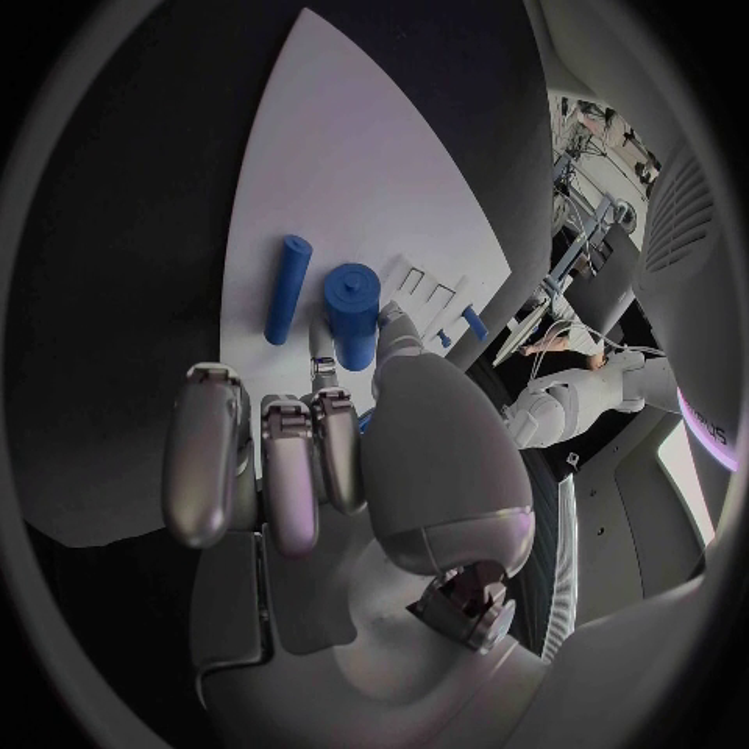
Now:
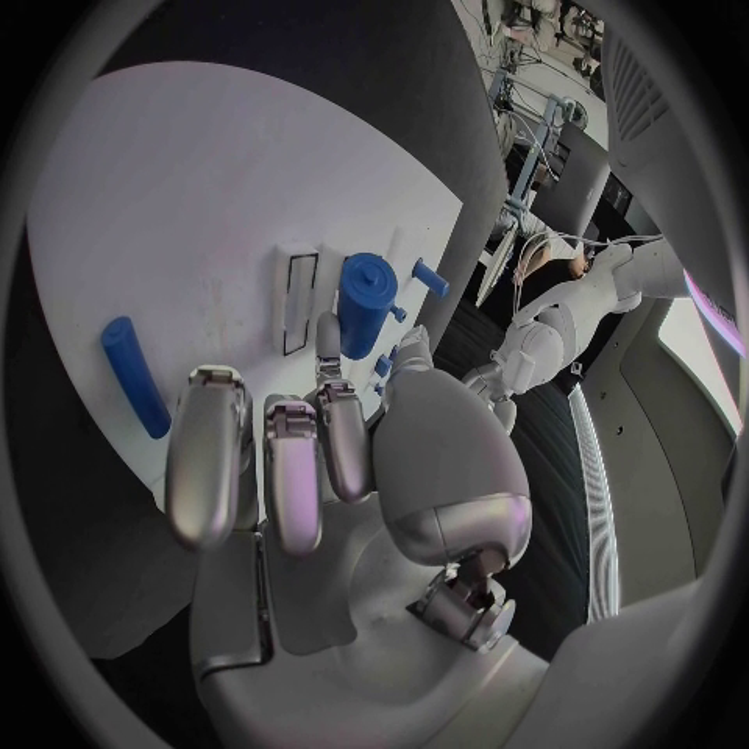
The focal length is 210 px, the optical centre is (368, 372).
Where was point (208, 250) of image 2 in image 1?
[365, 230]
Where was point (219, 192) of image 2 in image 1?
[388, 198]
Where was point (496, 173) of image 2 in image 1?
[544, 253]
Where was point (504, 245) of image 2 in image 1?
[532, 318]
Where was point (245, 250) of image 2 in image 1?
[383, 244]
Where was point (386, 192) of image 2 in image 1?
[467, 246]
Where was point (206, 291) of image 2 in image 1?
[350, 257]
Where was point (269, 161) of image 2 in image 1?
[419, 195]
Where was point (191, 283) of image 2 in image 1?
[345, 245]
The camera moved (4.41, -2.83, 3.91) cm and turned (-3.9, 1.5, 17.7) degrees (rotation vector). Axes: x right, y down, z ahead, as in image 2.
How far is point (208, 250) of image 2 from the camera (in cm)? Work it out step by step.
Match in image 1: (365, 230)
Lens distortion: too large to triangulate
Estimated depth: about 7.0 cm
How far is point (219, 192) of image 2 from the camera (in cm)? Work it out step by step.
Match in image 1: (388, 198)
Lens distortion: too large to triangulate
Estimated depth: about 6.1 cm
